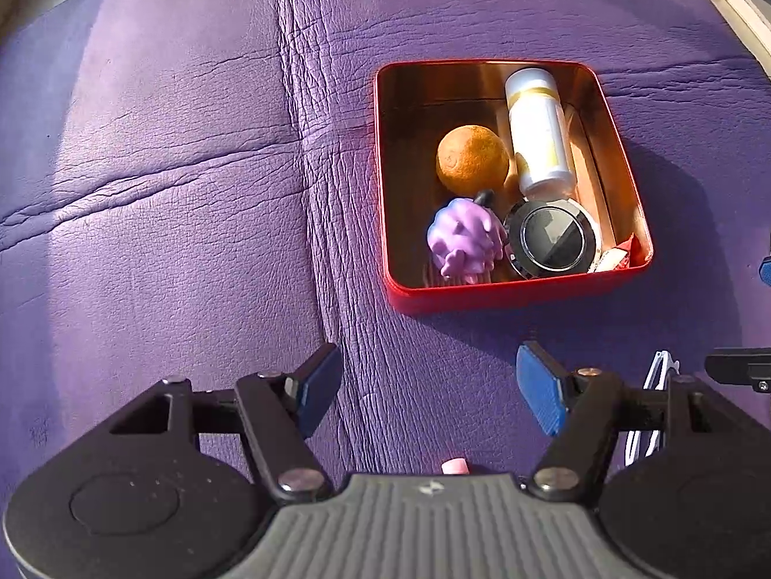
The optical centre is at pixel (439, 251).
Locate the orange ball in 3D relative to the camera. Output x, y, z in millimetres, where the axes are x right, y down, z forward. -> (27, -61, 303)
Where would the small red-white packet be in the camera's coordinate system (x right, y down, z forward)? Give x, y, z in millimetres. -> (129, 7, 300)
Tell me the x, y and z of the white bottle as seen from the camera, in millimetres, with x right, y down, z forward. -> (80, -89, 321)
What is the 3D position of the purple spiky toy relative to the camera, given as x, y, z in millimetres with axes x right, y down, z forward? -> (19, -6, 269)
pos of the round black compact relative to cam, x right, y down, z forward, in millimetres -> (85, -5, 310)
